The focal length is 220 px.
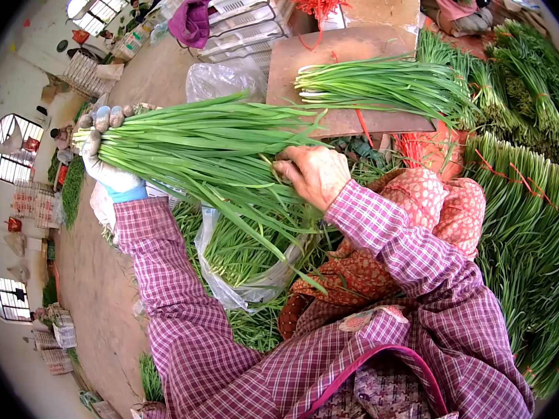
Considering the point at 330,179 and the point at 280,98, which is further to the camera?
the point at 280,98

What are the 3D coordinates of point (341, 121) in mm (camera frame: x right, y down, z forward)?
(138, -197, 439)

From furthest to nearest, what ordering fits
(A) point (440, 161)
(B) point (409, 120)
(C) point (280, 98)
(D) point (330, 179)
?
(A) point (440, 161)
(C) point (280, 98)
(B) point (409, 120)
(D) point (330, 179)

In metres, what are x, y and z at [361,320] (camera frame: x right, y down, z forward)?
(0.116, 0.161, 0.262)

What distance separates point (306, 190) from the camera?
276 millimetres

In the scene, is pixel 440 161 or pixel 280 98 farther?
pixel 440 161

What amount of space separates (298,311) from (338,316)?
13.6 centimetres

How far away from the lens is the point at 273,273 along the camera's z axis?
1.999 ft

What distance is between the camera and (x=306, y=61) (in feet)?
1.657

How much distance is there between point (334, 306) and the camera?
0.397 meters

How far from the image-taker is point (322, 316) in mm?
397

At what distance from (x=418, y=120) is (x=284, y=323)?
22.70 inches

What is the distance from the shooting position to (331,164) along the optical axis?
26.9cm

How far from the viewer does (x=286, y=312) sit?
1.621ft

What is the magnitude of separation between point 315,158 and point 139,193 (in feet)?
0.825

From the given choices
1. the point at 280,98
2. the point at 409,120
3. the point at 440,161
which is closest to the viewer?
the point at 409,120

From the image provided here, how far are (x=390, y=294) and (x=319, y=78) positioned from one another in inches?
19.30

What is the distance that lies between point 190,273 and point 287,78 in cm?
53.2

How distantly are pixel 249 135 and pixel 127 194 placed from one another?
0.639ft

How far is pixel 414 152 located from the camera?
26.16 inches

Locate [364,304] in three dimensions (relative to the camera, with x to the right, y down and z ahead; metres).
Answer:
(0.163, 0.184, 0.362)

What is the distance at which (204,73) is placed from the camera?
757mm
